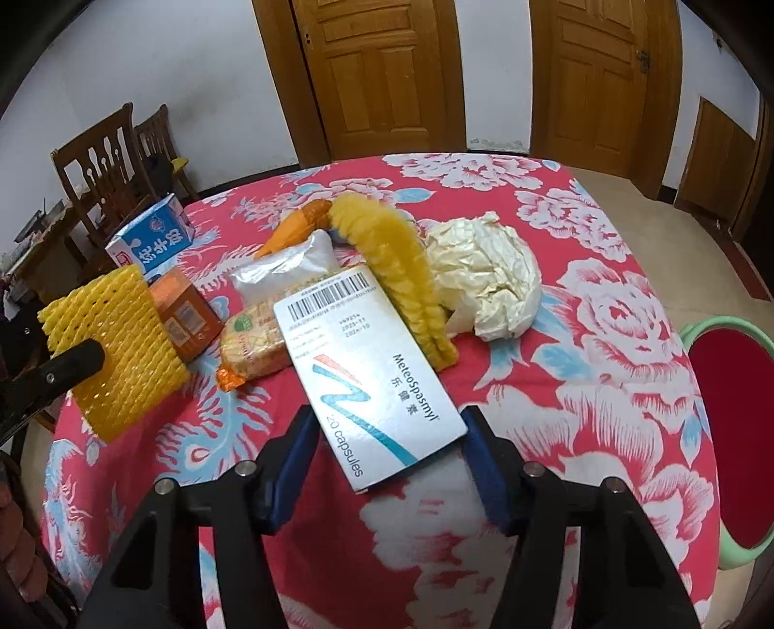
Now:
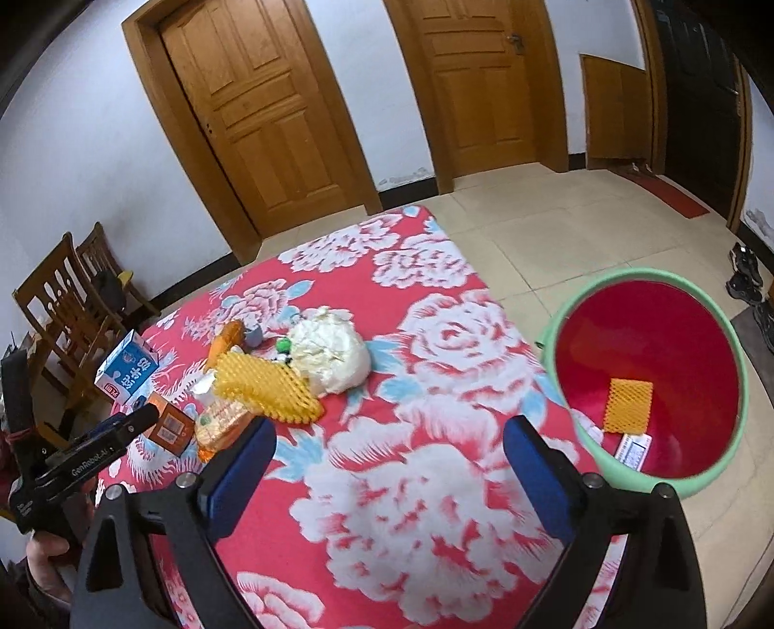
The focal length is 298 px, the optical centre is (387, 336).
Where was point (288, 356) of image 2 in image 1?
hidden
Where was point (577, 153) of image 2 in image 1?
[669, 187]
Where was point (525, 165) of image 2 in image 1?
[616, 177]
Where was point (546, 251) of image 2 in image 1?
hidden
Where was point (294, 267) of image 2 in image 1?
[405, 172]
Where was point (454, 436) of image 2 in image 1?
[623, 447]
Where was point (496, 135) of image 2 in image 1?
[598, 138]
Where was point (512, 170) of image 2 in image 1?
[602, 177]
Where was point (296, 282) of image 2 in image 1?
[408, 187]
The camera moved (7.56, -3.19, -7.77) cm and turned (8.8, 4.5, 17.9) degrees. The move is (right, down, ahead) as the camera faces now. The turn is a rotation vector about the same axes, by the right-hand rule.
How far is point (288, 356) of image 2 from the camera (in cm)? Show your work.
Match in image 1: hidden, so can't triangulate
Depth by eye ≈ 25.1 cm
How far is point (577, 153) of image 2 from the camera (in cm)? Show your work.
Match in image 1: (669, 187)
Lens distortion: too large to triangulate
Depth by eye ≈ 145.0 cm
